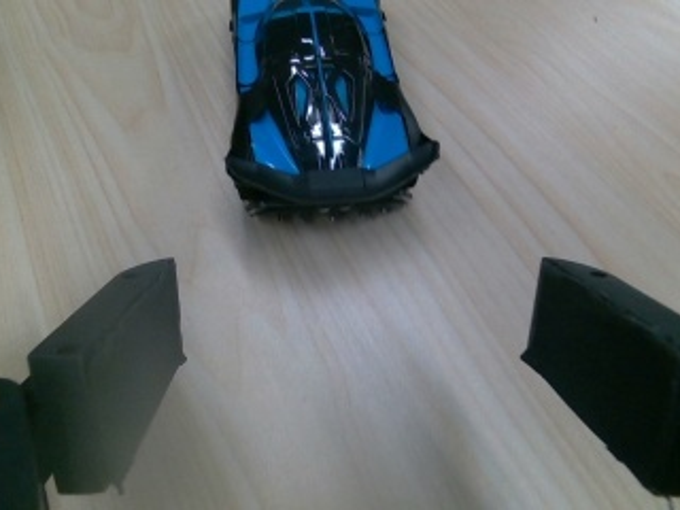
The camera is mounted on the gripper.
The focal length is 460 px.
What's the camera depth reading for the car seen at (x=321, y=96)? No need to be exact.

16 cm.

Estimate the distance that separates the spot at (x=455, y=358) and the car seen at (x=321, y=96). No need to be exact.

10 cm.

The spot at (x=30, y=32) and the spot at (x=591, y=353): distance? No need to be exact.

28 cm.

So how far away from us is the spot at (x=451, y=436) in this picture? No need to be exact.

14 cm.

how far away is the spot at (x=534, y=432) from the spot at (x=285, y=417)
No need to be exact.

7 cm.

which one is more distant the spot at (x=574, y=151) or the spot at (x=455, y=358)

The spot at (x=574, y=151).

